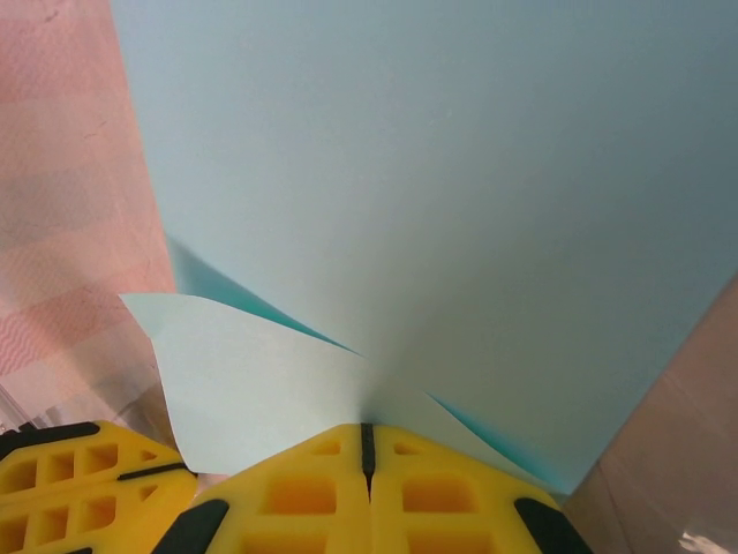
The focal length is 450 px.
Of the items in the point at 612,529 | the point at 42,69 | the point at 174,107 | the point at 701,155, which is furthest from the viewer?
the point at 42,69

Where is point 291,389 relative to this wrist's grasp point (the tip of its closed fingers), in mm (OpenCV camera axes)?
(-17, -11, 6)

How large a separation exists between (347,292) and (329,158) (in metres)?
0.023

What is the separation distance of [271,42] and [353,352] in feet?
0.175

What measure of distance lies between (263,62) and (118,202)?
0.249ft

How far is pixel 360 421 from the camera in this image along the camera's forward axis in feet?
0.299

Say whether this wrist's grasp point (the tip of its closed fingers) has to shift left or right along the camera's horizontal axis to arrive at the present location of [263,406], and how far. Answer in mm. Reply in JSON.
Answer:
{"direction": "left", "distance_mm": 25}

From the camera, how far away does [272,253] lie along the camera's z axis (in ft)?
0.289

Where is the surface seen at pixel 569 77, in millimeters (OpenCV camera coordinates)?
(21, -21, 46)

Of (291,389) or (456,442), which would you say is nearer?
(456,442)

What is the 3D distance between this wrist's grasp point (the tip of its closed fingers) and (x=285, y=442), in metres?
0.028

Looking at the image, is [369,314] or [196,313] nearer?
[369,314]

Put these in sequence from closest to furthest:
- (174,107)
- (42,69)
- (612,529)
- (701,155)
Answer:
(701,155) < (612,529) < (174,107) < (42,69)

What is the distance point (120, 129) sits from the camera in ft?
0.353

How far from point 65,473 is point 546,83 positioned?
0.188m

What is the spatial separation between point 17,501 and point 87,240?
0.280ft

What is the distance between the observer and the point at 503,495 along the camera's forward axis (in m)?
0.063

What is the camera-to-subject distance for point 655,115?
0.043m

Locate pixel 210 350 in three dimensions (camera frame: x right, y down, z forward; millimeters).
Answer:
(-37, 17, 108)

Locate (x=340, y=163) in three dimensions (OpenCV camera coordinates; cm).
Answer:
(-0.3, -1.8, 6.9)

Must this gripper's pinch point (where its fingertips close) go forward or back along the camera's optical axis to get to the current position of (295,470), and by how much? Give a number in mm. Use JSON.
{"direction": "back", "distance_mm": 22}

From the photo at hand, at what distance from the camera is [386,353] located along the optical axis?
79 millimetres

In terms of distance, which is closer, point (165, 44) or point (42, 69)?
point (165, 44)

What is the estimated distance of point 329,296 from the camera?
0.270ft

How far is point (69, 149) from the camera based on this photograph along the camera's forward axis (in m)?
0.131

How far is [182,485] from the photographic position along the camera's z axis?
0.526ft

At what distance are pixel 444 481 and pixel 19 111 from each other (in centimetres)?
16.5
